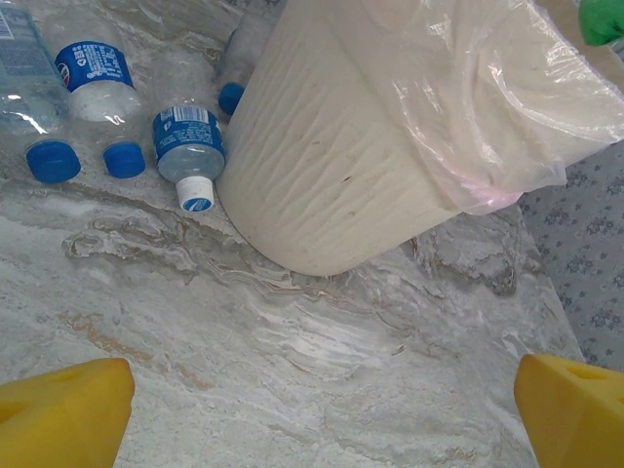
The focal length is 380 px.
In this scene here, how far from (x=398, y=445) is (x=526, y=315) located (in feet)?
1.238

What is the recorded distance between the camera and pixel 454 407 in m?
0.448

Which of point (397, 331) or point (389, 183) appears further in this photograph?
point (397, 331)

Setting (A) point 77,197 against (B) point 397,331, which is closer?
(A) point 77,197

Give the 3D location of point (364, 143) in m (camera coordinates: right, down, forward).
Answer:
(0.030, -0.057, 0.240)

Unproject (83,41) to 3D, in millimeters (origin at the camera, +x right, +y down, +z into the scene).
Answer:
(-199, -164, 322)

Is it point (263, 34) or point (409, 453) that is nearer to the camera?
point (409, 453)

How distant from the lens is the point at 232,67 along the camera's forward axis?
1.447 feet

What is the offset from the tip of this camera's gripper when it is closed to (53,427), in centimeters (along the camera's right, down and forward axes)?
(-4.8, -0.1, -2.5)

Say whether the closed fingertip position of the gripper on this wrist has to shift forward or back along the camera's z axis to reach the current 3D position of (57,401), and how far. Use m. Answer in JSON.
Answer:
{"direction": "back", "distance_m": 0.024}

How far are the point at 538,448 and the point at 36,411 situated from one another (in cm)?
10.2

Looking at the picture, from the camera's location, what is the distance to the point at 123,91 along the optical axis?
1.066 ft

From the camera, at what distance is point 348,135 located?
24.3 centimetres

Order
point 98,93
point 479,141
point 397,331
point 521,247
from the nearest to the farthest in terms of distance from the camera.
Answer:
point 479,141
point 98,93
point 397,331
point 521,247

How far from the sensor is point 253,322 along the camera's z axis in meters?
0.355

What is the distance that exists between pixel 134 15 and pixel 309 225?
13.93 inches

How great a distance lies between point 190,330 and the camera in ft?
1.050

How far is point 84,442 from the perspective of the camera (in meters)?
0.076

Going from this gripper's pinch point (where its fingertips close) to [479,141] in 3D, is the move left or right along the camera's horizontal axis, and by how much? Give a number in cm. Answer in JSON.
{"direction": "right", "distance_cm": 8.8}

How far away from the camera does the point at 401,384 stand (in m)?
0.419

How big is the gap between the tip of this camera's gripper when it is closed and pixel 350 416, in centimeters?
30.8

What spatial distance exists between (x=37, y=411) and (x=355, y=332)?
1.215 feet

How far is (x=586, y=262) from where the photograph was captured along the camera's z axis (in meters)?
0.778

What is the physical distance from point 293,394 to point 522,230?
0.639 meters

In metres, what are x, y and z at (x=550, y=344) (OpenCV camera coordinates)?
(0.393, 0.185, 0.637)

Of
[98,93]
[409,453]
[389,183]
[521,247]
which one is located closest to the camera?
[389,183]

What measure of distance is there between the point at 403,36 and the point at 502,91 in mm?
56
